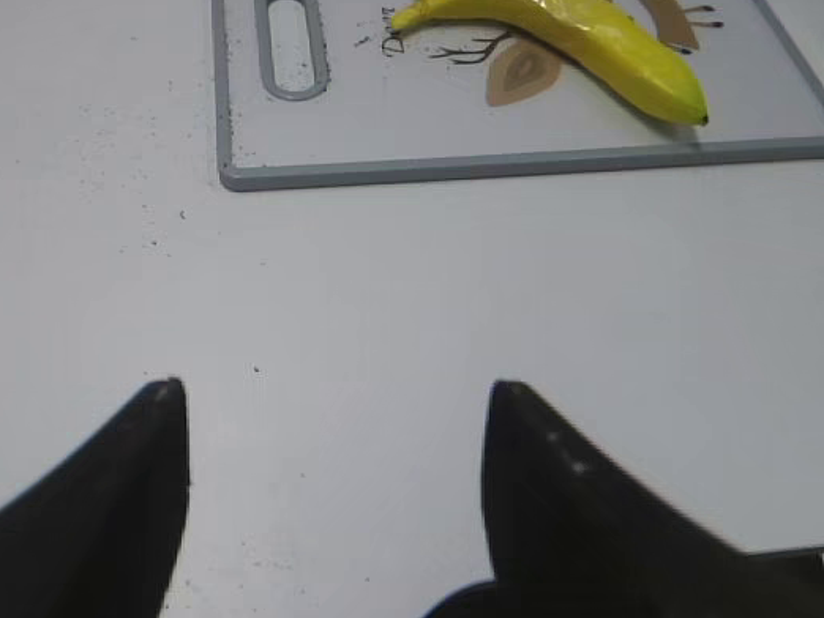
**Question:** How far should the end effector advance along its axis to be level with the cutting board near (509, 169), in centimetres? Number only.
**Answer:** 31.3

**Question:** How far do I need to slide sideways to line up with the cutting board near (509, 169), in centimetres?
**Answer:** 9.9 to the right

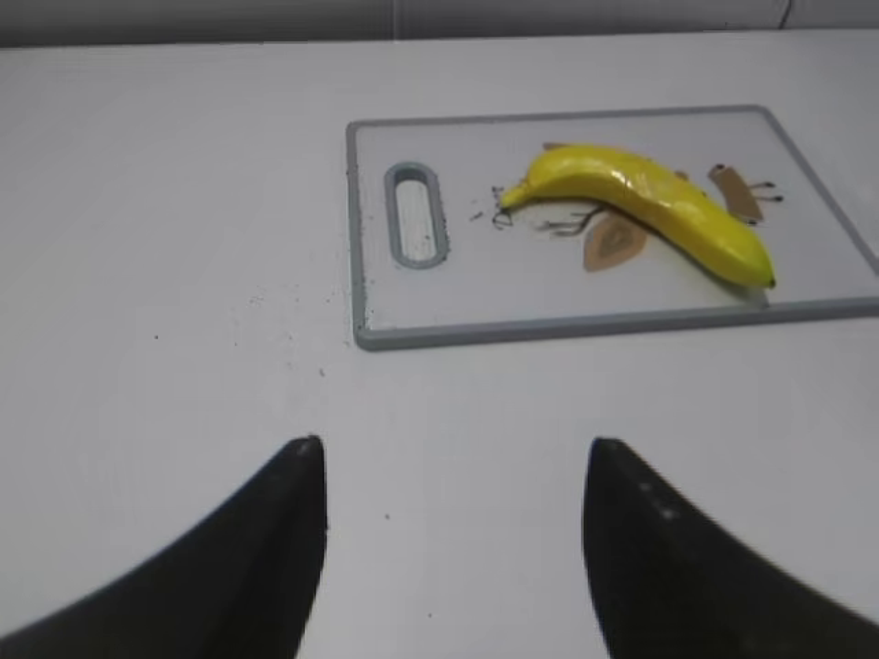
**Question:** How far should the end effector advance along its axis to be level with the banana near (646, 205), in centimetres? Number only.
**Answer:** 36.5

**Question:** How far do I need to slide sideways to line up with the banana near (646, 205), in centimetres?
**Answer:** 13.7 to the right

